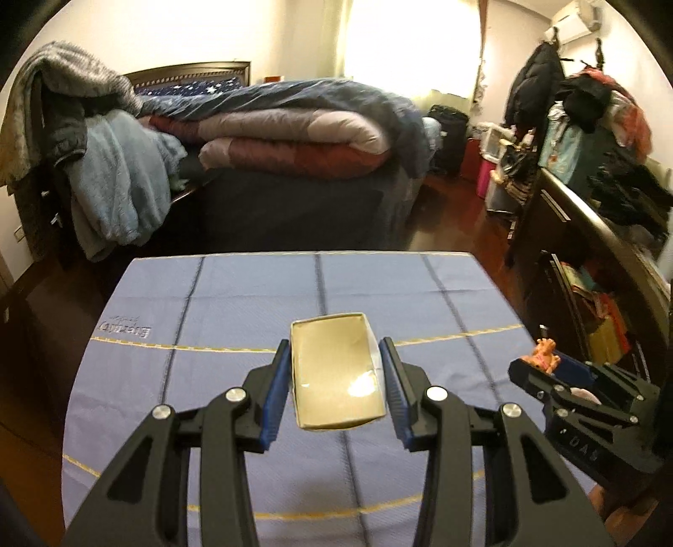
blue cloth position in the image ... (236, 303)
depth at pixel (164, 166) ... 20.7 inches
